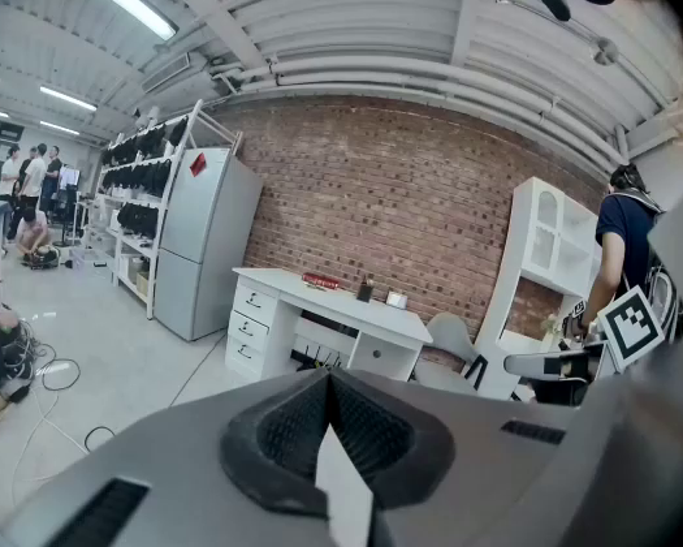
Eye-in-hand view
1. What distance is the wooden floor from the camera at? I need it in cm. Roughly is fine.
This photo doesn't show any wooden floor.
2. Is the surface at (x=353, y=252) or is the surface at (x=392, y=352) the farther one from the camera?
The surface at (x=353, y=252).
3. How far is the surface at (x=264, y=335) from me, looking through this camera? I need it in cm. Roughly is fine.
112 cm.
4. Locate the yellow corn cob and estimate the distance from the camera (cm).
This photo doesn't show any yellow corn cob.
